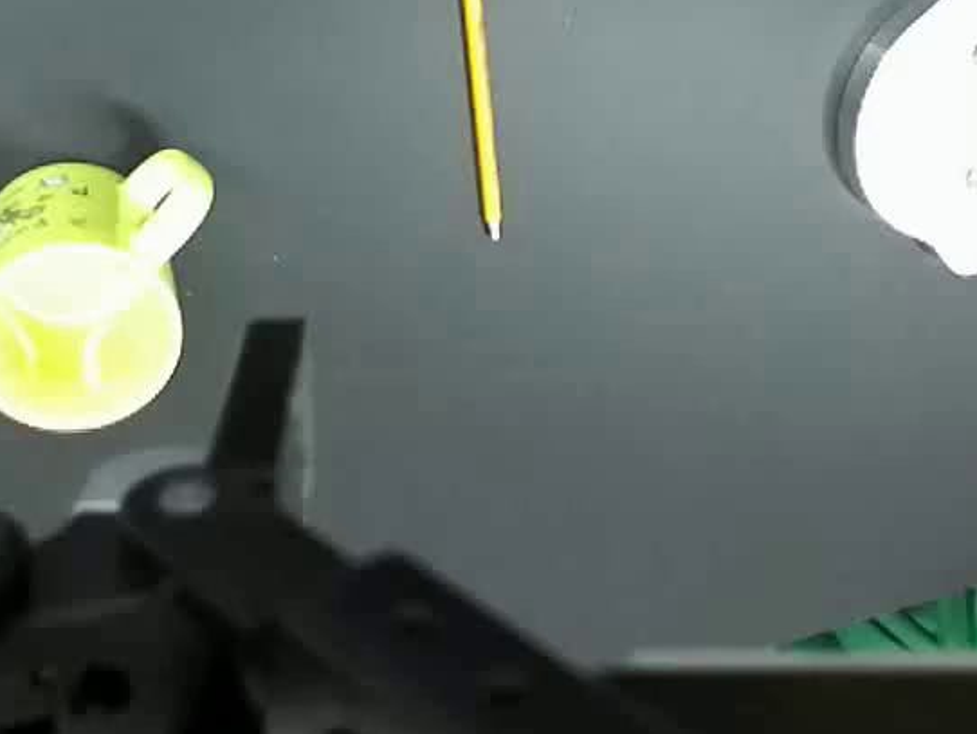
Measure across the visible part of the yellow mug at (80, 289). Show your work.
True size: about 11.8 cm
Edges: (50, 430), (106, 169)
Size in pixels = sqrt((106 - 50)^2 + (430 - 169)^2) = 267 px
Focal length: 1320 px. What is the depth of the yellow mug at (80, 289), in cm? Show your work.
Distance from the camera = focal length * true size / size in pixels = 1320 * 11.8 / 267 = 58.3 cm
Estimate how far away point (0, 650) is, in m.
0.10
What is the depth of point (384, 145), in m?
0.64
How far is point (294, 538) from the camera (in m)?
0.11
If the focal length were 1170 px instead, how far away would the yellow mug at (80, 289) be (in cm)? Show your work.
Distance from the camera = focal length * true size / size in pixels = 1170 * 11.8 / 267 = 51.7 cm
